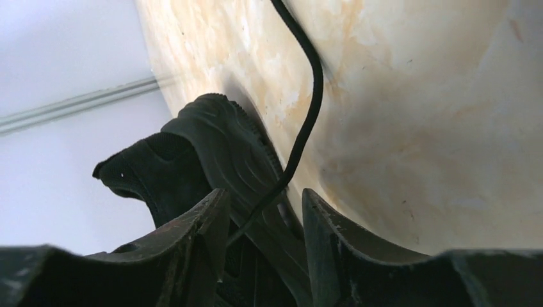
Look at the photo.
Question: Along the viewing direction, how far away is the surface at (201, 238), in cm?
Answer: Looks like 8.9 cm.

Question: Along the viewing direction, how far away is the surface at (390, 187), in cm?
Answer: Looks like 10.6 cm.

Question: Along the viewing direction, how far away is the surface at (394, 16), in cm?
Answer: Looks like 7.7 cm.

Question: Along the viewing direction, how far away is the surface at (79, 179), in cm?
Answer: Looks like 69.4 cm.

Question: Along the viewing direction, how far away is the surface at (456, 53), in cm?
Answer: Looks like 6.7 cm.

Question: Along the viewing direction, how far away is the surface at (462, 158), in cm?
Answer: Looks like 7.5 cm.

